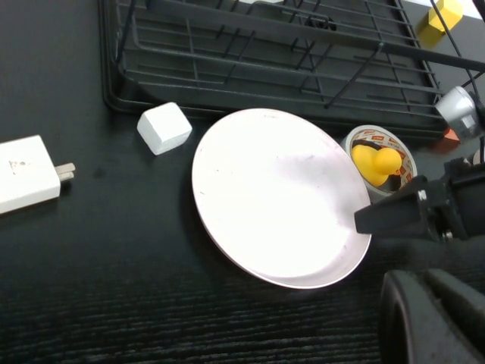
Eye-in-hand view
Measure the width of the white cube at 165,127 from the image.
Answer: roughly 0.044 m
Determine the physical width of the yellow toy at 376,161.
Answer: roughly 0.044 m
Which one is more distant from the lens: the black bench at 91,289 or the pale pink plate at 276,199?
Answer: the pale pink plate
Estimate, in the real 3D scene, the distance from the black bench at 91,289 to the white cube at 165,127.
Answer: roughly 0.155 m
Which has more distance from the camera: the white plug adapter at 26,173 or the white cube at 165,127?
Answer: the white cube
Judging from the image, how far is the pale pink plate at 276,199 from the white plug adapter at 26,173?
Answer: roughly 0.222 m
